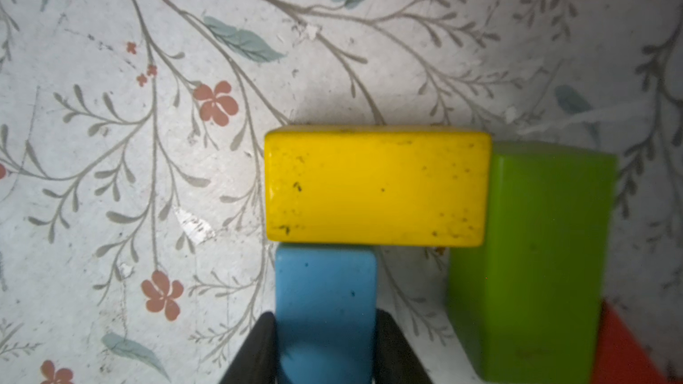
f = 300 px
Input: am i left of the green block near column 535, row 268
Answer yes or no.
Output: Yes
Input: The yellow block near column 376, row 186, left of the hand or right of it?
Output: Going by the photo, right.
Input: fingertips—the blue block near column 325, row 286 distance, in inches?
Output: Around 0.9 inches, I'd say.
